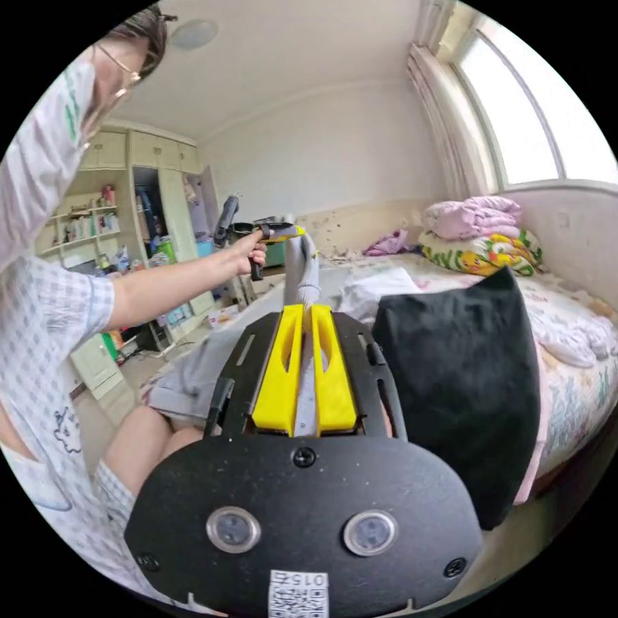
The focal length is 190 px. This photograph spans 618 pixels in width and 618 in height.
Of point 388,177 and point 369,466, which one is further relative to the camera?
point 388,177

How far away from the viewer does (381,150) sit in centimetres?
196.1

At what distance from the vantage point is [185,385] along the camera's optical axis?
447 mm

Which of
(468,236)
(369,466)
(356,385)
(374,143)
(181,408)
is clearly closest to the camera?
(369,466)

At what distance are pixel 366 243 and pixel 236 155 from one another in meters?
2.541

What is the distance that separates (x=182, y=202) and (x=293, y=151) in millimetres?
1861

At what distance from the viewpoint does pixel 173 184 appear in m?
2.106

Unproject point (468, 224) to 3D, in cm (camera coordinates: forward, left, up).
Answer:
(86.9, -98.4, 52.3)

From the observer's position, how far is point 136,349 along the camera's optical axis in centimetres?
203.3

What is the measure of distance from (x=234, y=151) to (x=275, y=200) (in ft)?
4.045

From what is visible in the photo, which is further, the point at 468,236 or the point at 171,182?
the point at 171,182

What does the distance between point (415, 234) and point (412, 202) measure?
0.442 meters

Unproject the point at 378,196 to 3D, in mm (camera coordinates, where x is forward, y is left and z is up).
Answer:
(2230, -939, 1509)

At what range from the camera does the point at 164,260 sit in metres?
2.126

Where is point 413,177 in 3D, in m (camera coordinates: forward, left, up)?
(1.998, -1.418, 1.764)

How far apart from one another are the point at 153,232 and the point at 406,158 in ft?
11.704

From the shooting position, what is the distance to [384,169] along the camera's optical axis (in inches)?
81.32

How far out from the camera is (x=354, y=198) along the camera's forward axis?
2319 millimetres

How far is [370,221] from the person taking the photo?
2.356m

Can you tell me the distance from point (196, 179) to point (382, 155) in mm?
3027

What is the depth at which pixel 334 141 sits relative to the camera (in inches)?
81.00

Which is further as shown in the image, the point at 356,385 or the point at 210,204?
the point at 210,204

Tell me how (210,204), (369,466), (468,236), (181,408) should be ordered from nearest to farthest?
(369,466)
(181,408)
(468,236)
(210,204)
